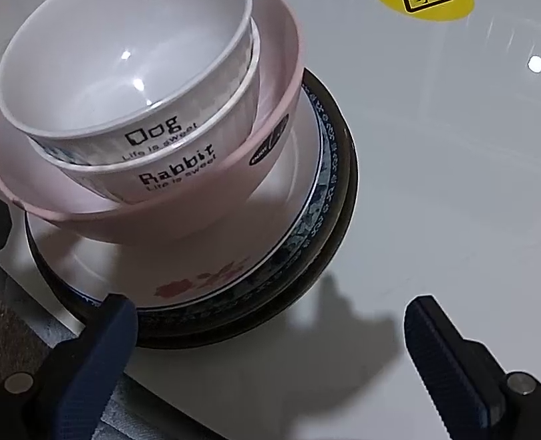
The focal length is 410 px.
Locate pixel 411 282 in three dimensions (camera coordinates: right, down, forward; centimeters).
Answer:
(7.4, 3.4, 20.6)

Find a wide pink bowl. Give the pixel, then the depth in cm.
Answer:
(276, 36), 16.4 cm

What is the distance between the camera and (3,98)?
134 mm

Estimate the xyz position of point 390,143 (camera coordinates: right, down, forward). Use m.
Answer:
(0.075, -0.047, 0.246)

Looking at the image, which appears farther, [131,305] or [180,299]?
[180,299]

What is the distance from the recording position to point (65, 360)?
81 mm

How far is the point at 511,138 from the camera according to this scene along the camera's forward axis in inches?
9.29

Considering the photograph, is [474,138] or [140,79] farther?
[474,138]

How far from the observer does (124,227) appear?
136 mm

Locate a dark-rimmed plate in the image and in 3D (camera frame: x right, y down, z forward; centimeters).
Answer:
(344, 178), at (3.8, -2.1, 20.6)

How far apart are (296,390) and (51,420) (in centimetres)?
14.4

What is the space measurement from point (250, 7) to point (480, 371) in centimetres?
13.5

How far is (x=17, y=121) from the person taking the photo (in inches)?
4.99

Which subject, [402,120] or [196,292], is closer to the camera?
[196,292]

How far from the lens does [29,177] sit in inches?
6.25

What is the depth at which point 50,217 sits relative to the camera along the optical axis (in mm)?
126

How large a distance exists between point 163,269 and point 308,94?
4.93 inches

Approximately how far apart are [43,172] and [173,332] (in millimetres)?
96

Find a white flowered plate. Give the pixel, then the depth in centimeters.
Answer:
[210,276], 19.0 centimeters

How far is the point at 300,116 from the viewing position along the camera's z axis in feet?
0.698
